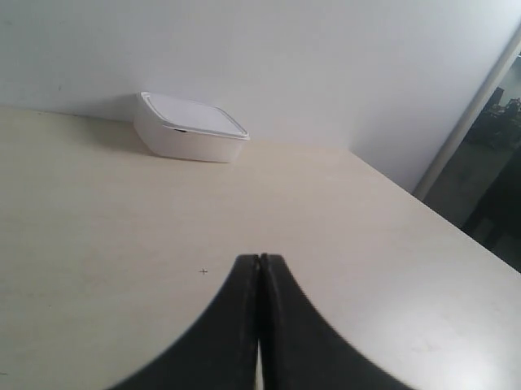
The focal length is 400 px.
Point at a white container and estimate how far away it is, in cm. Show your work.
Location: (177, 129)
Edge pixels: (134, 119), (244, 143)
Size in pixels = √((244 − 134)² + (143 − 119)²) = 113 px
Physical size ≈ 19.6 cm
Distance from the camera = focal length × physical size / size in pixels = 400 × 19.6 / 113 = 69.4 cm
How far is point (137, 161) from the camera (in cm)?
61.5
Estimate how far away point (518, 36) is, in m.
1.200
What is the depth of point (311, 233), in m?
0.627
